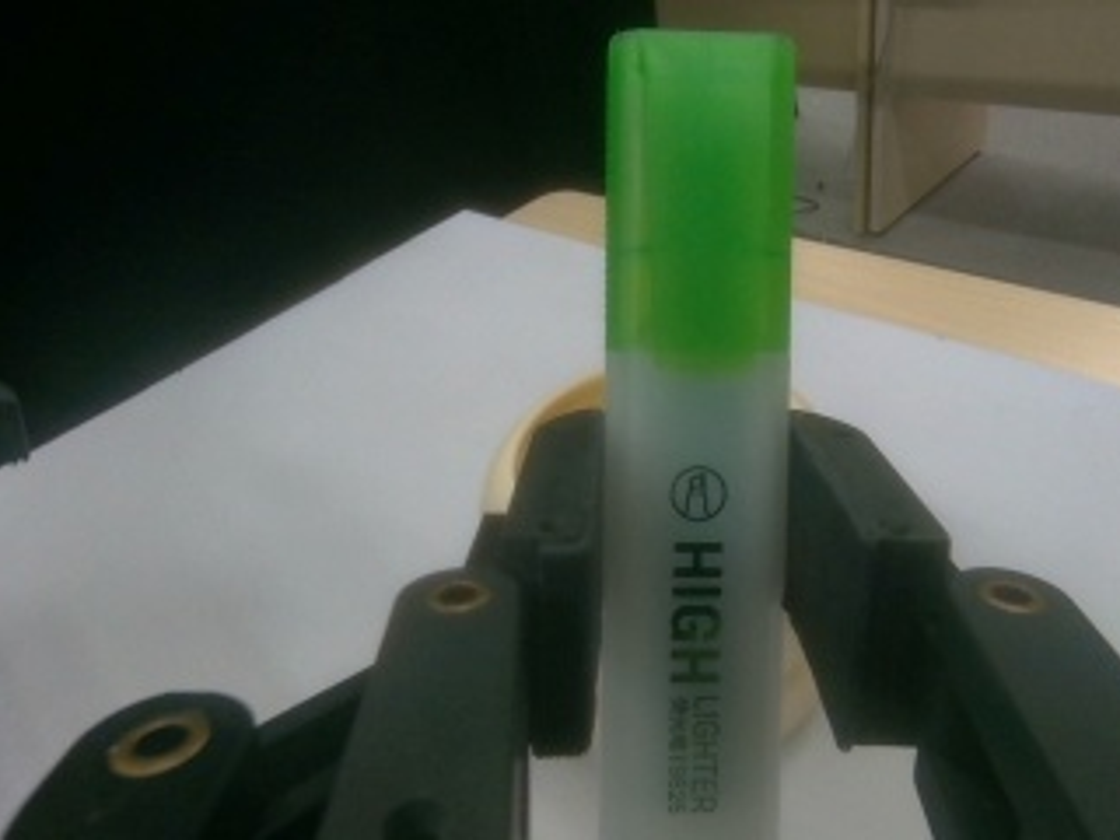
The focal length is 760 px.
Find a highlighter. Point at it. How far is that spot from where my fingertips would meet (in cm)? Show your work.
Where the fingertips would meet: at (684, 479), depth ~ 11.2 cm
Highlighter: at (701, 106), depth ~ 8.0 cm
Ahead = object depth - fingertip depth = 8.0 - 11.2 = -3.2 cm
Right of the fingertips ~ -0.1 cm
Down from the fingertips ~ -4.1 cm
Straight-line distance = sqrt(ahead**2 + right**2 + down**2) = sqrt((-3.2)**2 + (-0.1)**2 + (-4.1)**2) = 5.2 cm
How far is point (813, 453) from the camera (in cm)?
8.7
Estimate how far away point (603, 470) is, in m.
0.086
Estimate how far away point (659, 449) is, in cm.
8.1
